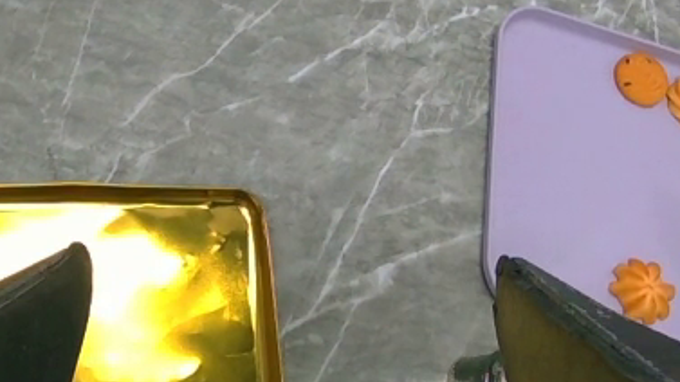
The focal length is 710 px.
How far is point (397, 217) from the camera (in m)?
0.425
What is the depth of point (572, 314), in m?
0.106
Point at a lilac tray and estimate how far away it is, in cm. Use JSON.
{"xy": [599, 181], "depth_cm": 47.3}
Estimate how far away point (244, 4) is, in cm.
44.1
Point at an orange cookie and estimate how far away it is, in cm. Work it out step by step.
Position in the image: (639, 76)
Edges: (621, 58), (660, 98)
Size in pixels = √((660 - 621)² + (98 - 58)²) = 56 px
Actual size ≈ 4.0 cm
Depth = focal length · actual size / size in pixels = 710 · 4.0 / 56 = 50.7 cm
